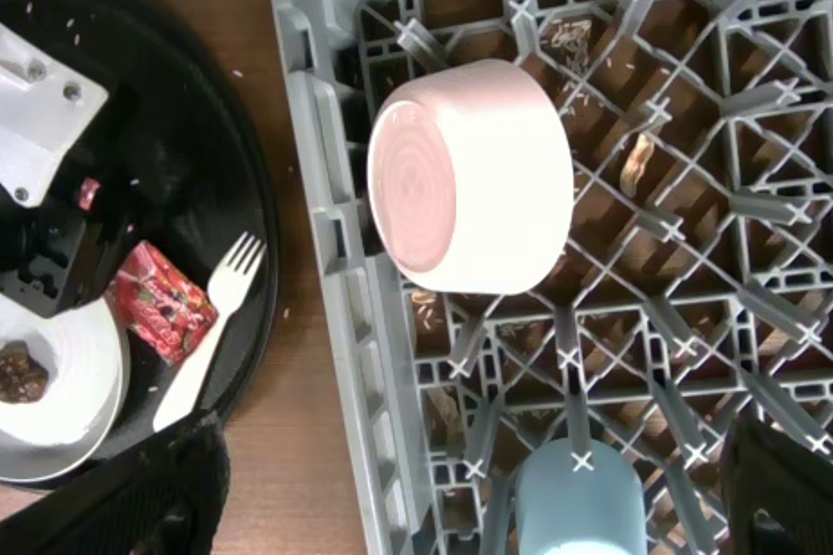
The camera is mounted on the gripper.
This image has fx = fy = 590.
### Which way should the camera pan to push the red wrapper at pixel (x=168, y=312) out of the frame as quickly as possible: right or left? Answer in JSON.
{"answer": "right"}

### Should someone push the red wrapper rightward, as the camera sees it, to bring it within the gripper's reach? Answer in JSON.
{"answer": "yes"}

